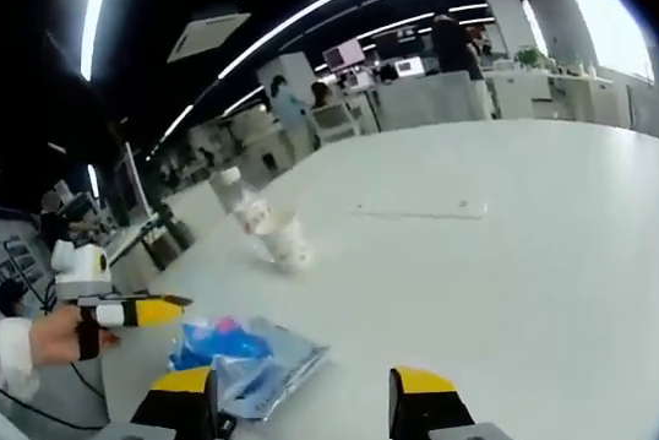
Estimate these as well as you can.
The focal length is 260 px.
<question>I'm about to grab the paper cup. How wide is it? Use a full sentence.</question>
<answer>To fit around the paper cup, the fingers should spread 5.4 centimeters.</answer>
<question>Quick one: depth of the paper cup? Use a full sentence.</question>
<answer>The scene depth at the paper cup is 36.3 centimeters.</answer>
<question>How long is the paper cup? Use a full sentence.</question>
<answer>The overall length of the paper cup works out to 9.9 centimeters.</answer>
